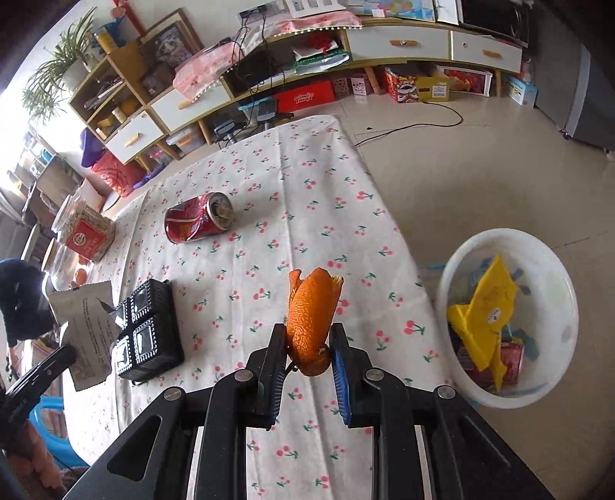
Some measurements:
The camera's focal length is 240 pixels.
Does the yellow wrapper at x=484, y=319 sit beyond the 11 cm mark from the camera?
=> yep
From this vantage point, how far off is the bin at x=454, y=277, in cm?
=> From the viewpoint of this photo, the bin at x=454, y=277 is 20.2 cm away.
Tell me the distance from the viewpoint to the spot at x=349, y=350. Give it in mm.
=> Along the camera's viewing axis, the spot at x=349, y=350 is 94 mm out.
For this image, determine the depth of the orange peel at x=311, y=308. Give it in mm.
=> The orange peel at x=311, y=308 lies at roughly 112 mm from the camera.
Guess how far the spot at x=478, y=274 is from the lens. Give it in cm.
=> Relative to the camera, the spot at x=478, y=274 sits at a depth of 23.6 cm.
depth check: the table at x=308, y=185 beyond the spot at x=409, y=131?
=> nope
